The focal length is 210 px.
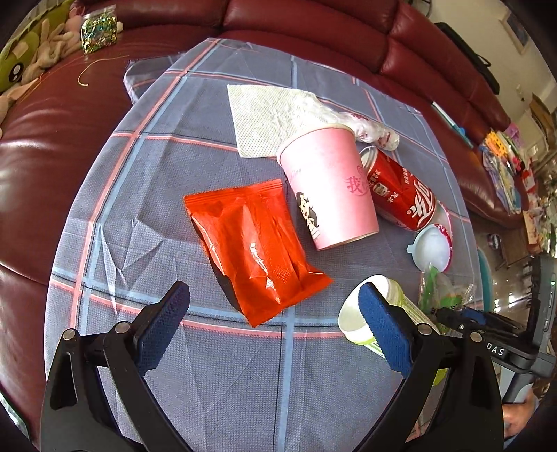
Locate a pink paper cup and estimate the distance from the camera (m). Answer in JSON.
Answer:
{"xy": [331, 194], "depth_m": 0.142}

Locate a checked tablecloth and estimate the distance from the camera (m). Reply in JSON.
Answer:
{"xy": [146, 194], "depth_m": 0.160}

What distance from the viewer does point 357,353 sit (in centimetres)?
15.0

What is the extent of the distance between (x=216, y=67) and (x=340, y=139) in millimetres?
264

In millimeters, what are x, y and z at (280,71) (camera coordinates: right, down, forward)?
(14, -270, 301)

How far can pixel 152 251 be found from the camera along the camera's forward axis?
14.4 cm

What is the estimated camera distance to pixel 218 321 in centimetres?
13.8

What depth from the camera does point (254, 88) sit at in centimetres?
25.0

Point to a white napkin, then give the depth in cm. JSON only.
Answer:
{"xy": [272, 115], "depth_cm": 23.6}

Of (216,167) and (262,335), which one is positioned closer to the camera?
(262,335)

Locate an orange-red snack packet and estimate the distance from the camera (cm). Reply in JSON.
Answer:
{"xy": [251, 243], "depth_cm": 15.0}

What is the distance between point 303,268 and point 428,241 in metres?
0.166

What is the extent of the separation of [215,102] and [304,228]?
188mm

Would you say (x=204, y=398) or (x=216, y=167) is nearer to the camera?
(x=204, y=398)

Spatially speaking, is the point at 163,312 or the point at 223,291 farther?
the point at 223,291

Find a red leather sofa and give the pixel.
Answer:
(52,138)

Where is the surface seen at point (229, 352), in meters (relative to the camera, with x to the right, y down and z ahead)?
(-0.030, 0.089, 0.130)

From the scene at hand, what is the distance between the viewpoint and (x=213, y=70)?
0.854 feet

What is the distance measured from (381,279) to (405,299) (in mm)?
26

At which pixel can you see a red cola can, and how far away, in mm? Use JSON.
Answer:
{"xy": [400, 191], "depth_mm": 171}

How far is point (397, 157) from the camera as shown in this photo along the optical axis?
278 millimetres

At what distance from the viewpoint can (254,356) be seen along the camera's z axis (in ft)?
0.437

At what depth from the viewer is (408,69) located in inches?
25.78
